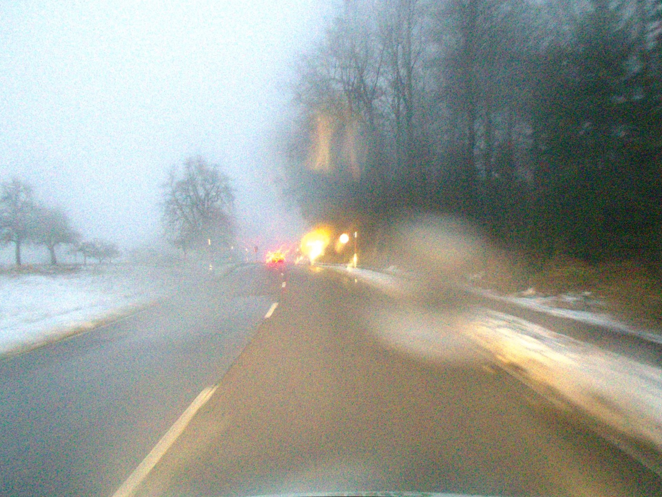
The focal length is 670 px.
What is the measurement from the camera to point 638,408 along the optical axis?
5.92m

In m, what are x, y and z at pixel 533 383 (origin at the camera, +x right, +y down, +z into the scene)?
(2.35, 1.49, 7.68)

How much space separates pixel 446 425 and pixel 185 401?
8.85 ft

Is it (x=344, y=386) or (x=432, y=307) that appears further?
(x=432, y=307)

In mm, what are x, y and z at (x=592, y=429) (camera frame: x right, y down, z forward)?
(2252, 1484, 5713)

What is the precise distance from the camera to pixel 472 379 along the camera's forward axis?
26.1ft

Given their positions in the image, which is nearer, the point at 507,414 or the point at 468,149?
the point at 507,414

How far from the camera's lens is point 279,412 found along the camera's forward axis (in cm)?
651

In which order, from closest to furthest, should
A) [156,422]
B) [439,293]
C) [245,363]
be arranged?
[156,422]
[245,363]
[439,293]

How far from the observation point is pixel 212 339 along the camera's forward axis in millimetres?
11762

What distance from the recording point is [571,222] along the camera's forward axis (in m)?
29.9

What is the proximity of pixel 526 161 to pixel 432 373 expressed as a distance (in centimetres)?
2219

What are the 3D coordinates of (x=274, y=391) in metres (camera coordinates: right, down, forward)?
(-0.62, 1.49, 7.34)

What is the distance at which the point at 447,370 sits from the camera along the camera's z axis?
839 centimetres

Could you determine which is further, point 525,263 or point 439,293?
point 525,263

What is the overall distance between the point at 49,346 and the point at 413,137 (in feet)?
130

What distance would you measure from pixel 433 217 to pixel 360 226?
28.5 ft

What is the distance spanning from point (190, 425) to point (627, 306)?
11.3 m

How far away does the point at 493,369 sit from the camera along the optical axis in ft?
28.1

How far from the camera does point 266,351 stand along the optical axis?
10112mm

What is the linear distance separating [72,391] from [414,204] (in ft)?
127

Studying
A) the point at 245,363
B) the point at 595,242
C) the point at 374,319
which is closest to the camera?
the point at 245,363

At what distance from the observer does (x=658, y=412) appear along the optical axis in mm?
5785
